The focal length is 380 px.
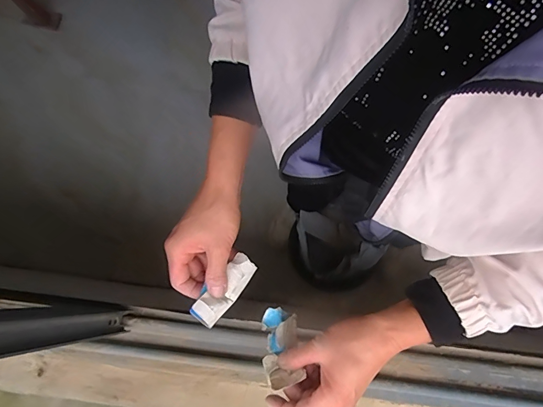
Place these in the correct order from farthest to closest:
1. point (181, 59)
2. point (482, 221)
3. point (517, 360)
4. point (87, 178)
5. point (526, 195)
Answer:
point (181, 59), point (87, 178), point (517, 360), point (482, 221), point (526, 195)

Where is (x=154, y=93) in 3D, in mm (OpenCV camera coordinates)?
(-601, -573, 2055)

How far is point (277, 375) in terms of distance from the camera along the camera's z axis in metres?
0.41

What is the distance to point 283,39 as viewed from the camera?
0.982 feet

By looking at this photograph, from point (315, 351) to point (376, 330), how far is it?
66 millimetres

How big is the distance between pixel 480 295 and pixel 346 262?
2.274 ft

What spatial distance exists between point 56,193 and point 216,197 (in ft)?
4.90

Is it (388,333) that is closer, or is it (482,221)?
(482,221)

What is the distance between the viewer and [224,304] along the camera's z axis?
0.44 metres

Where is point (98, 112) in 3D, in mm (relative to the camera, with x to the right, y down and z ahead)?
(-828, -439, 1931)

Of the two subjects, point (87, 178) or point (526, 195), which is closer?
point (526, 195)

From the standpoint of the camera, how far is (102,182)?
1.77 meters

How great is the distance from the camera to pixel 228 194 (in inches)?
16.45

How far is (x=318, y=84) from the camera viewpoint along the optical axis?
11.55 inches

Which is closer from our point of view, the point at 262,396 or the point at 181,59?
the point at 262,396

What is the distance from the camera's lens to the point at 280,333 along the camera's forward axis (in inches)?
17.01

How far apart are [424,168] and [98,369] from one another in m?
0.52

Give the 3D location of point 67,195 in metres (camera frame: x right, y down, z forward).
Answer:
(-0.847, -0.035, 1.682)

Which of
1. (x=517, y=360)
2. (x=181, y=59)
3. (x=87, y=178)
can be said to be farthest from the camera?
(x=181, y=59)

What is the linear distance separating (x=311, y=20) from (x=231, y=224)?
22.5 cm

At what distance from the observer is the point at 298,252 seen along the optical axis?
112.9 cm

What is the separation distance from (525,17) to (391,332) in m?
0.28

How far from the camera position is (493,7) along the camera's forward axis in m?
0.19
